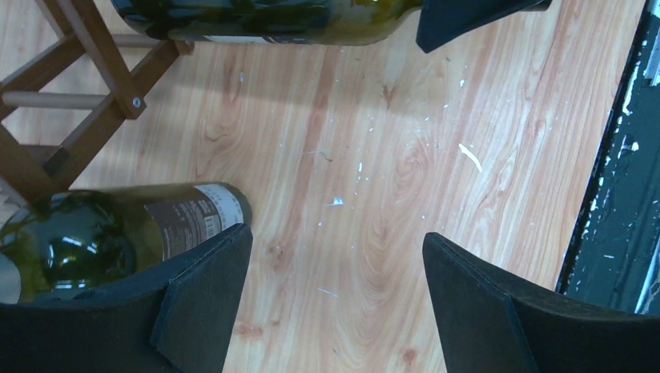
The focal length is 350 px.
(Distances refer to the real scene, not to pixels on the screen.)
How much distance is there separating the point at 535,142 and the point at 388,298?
20.8 cm

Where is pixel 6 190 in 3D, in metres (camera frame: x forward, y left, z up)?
(0.187, 0.173, -0.002)

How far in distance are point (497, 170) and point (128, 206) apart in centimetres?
30.5

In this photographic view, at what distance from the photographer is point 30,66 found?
30.6 centimetres

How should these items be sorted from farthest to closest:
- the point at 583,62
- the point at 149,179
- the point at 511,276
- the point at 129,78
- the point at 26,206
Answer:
the point at 149,179, the point at 583,62, the point at 129,78, the point at 26,206, the point at 511,276

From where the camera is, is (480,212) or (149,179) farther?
(149,179)

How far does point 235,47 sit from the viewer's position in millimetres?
355

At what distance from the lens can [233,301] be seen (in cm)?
12.9

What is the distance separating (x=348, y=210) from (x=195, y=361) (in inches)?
10.22

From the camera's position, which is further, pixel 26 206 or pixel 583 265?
pixel 583 265

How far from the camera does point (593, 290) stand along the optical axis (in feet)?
1.050

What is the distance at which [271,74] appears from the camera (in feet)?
1.154

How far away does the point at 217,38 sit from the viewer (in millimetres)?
248

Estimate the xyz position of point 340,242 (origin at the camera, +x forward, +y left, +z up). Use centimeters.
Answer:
(35.0, -1.0, -5.7)

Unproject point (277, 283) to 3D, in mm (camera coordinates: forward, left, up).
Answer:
(360, 55, -102)

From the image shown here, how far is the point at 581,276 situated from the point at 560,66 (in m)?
0.200

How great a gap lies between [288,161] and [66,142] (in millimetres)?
181

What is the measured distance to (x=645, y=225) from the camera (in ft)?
1.021

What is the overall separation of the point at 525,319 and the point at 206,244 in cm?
9.6

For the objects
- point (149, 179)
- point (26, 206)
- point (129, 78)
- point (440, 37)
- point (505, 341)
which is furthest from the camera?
point (149, 179)

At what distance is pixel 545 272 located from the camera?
0.325 metres

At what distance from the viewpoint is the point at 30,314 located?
4.5 cm

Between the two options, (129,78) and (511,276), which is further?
(129,78)
